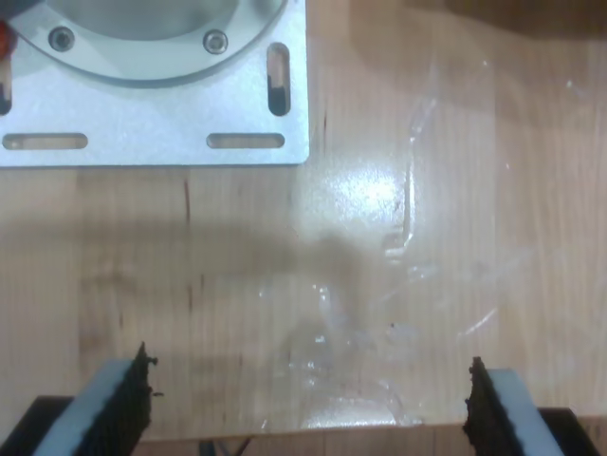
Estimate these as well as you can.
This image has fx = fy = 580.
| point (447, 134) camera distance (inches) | 10 |
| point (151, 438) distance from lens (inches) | 10 |
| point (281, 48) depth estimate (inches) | 10 |
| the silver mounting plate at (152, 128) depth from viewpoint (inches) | 9 |
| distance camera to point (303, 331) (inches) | 10 |
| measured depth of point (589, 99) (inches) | 11 |
